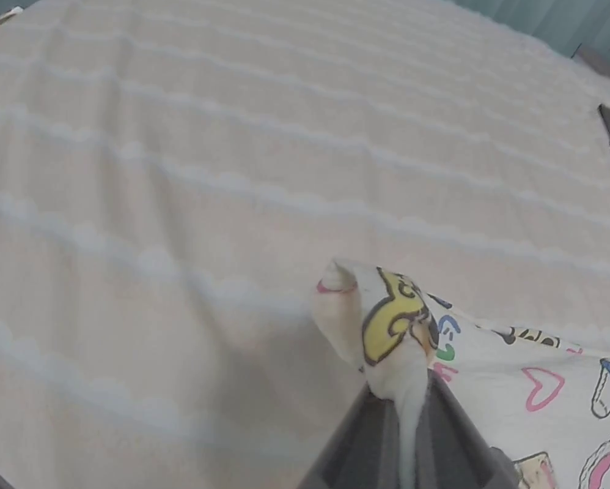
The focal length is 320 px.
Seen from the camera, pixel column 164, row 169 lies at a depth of 9.1in.
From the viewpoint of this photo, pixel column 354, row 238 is 8.7in away.
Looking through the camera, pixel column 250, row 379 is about 6.5in away.
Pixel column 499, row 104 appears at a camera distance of 14.9in.
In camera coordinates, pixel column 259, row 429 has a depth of 6.0in.
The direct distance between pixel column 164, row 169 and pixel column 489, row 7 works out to 53.8in.
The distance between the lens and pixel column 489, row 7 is 35.3in.
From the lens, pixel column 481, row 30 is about 23.8in away.
